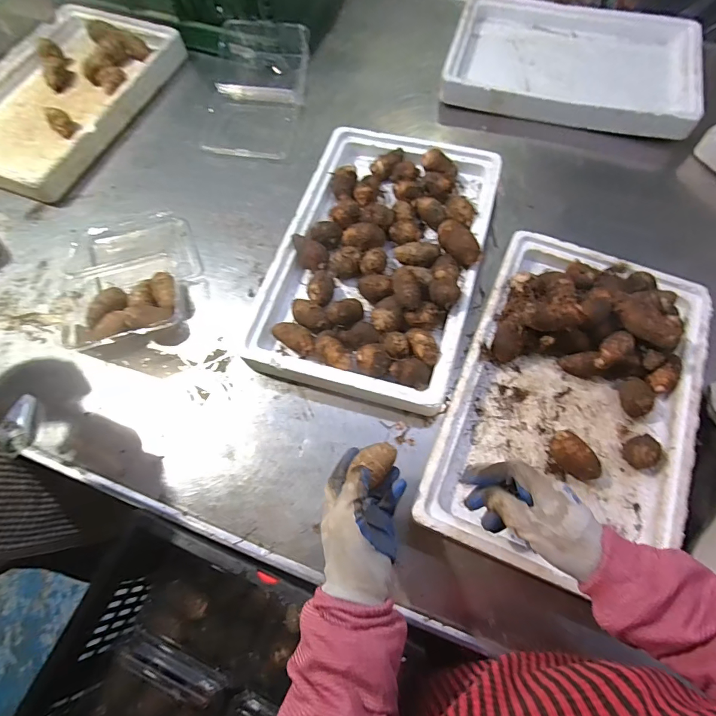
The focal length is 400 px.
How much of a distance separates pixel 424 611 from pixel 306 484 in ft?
0.698

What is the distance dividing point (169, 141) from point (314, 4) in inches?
19.17

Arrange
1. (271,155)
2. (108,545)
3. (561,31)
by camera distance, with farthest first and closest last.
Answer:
(561,31), (271,155), (108,545)

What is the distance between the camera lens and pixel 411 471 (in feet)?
1.773

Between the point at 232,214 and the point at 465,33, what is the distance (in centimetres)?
64.2

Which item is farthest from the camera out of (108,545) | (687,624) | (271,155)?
(271,155)

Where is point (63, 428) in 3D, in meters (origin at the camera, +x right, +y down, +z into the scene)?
(-0.425, 0.104, 0.608)

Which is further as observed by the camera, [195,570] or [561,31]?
[561,31]

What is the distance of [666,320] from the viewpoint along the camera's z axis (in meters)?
0.513

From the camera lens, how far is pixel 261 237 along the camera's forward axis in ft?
2.388

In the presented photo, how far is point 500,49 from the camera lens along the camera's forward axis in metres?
0.894

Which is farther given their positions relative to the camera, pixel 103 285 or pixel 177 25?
pixel 177 25

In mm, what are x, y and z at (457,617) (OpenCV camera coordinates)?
(121, 314, 464)

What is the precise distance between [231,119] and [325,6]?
44.0 cm

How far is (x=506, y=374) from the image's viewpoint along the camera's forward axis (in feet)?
1.849

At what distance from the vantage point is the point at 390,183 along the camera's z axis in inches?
28.21

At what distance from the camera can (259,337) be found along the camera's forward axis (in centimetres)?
59.5

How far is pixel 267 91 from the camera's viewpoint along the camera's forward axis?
0.864 meters

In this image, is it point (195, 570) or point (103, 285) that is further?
point (103, 285)

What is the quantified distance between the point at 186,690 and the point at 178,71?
117.4cm

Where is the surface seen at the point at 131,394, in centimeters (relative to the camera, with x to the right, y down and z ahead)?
(-33.8, 5.7, 62.5)

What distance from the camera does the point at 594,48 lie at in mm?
877

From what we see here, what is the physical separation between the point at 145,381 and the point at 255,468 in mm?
225
